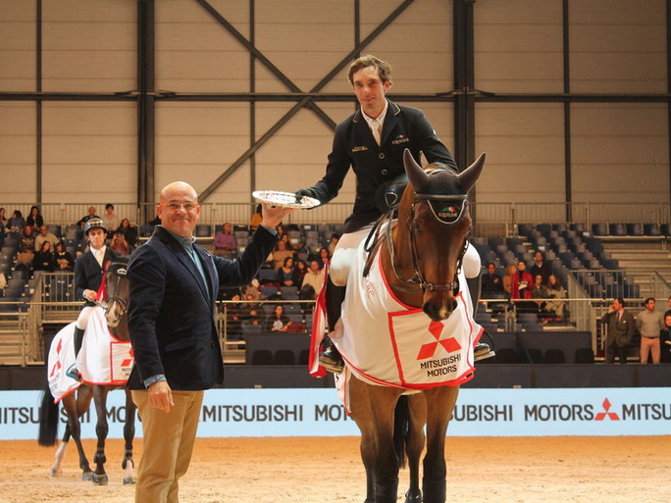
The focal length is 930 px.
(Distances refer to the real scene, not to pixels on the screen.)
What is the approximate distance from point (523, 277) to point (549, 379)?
4.51 meters

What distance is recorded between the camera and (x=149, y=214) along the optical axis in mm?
23751

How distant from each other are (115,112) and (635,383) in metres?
15.7

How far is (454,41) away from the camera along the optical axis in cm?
2510

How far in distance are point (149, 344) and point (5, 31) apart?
73.0 feet

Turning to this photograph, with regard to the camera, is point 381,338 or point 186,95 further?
point 186,95

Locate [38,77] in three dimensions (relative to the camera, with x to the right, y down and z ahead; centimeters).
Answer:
(-789, -462, 2456)

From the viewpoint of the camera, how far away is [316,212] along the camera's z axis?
25089mm

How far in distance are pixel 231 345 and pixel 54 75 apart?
35.7 feet

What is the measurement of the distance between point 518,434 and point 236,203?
42.2 feet

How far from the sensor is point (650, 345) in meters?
16.4

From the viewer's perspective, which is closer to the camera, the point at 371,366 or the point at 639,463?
the point at 371,366

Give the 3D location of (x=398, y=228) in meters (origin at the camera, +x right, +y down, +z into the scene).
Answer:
(0.35, -0.12, 5.10)

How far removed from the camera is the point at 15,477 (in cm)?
997

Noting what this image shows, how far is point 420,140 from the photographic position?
5.87 meters

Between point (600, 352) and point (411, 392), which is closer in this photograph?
point (411, 392)

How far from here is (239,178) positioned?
24.7 meters

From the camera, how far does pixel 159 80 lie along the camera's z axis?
2455 cm

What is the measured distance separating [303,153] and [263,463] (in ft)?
48.5

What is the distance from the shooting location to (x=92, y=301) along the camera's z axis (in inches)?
369

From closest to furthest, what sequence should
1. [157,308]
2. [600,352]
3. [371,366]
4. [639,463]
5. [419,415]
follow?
[157,308]
[371,366]
[419,415]
[639,463]
[600,352]

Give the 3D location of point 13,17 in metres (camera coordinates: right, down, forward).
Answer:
(-8.52, -6.20, 24.41)

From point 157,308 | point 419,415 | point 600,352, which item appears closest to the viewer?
point 157,308
